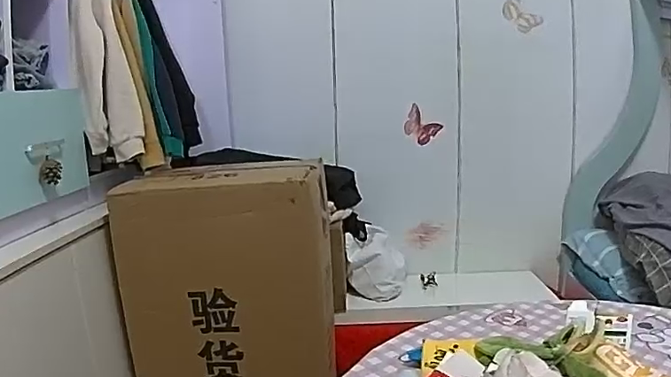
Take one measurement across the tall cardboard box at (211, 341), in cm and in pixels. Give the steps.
True size ≈ 45.7 cm
Edges: (130, 347), (333, 333)
Size in pixels = √((333 − 130)² + (347 − 333)²) = 203 px
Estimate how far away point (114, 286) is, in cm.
116.5
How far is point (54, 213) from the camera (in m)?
1.073
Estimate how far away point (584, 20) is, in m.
1.484
